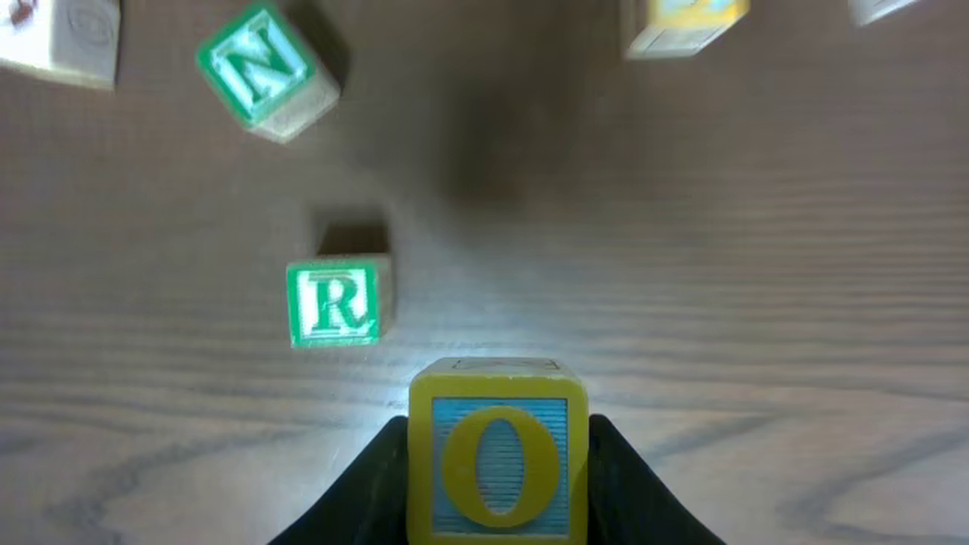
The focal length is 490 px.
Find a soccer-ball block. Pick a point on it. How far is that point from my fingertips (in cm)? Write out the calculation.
Where the fingertips would meet: pixel (483, 447), depth: about 9.5 cm
Soccer-ball block: pixel (671, 28), depth: about 16.4 cm
Forward = object depth - fingertip depth = 16.4 - 9.5 = 6.9 cm
Right of the fingertips: about 6.2 cm
Down from the fingertips: about -11.6 cm
Total distance = sqrt(forward^2 + right^2 + down^2) = sqrt(6.9^2 + 6.2^2 + (-11.6)^2) = 14.9 cm
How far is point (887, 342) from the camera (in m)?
0.201
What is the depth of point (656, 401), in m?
0.202
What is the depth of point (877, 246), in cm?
19.6
